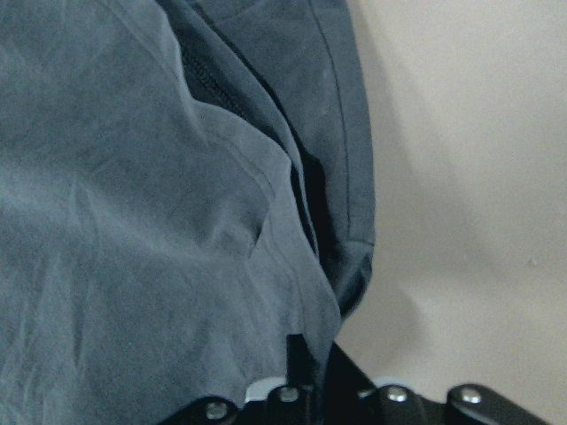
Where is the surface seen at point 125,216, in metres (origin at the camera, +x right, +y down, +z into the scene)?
(-0.094, 0.004, 0.236)

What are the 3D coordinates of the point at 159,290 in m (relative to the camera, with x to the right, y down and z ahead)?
(-0.073, 0.046, 0.233)

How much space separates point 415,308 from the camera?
0.21m

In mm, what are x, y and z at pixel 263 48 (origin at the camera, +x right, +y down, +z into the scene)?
(-14, -86, 218)

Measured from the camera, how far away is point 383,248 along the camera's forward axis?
8.51 inches

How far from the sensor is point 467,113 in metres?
0.20

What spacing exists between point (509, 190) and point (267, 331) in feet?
0.46

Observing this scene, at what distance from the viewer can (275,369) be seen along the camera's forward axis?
20.4cm

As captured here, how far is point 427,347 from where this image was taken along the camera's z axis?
21.2 centimetres

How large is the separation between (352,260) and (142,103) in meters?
0.15

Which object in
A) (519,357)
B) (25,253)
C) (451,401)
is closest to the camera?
(451,401)

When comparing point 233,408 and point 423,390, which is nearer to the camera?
point 233,408

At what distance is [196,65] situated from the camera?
23.0 cm

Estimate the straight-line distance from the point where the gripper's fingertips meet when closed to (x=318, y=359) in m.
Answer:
0.02

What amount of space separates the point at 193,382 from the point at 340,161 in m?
0.15

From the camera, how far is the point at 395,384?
11.4cm

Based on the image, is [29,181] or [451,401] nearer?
[451,401]

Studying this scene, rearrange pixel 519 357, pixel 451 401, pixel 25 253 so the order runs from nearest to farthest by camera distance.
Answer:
pixel 451 401 < pixel 519 357 < pixel 25 253

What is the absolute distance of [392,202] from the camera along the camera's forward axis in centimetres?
21.5

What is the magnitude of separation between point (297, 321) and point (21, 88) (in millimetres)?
206

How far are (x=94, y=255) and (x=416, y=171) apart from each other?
18.8 centimetres

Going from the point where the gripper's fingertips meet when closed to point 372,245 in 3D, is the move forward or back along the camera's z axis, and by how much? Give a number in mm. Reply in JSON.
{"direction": "forward", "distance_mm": 31}

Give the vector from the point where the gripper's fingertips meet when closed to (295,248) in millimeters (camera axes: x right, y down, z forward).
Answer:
(-8, -42, 33)

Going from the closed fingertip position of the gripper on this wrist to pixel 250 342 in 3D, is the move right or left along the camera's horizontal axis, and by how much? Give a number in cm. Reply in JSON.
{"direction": "left", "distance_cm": 3.1}

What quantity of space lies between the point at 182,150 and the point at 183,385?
0.434 ft

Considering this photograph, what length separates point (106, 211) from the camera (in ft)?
0.78

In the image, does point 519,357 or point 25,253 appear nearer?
point 519,357
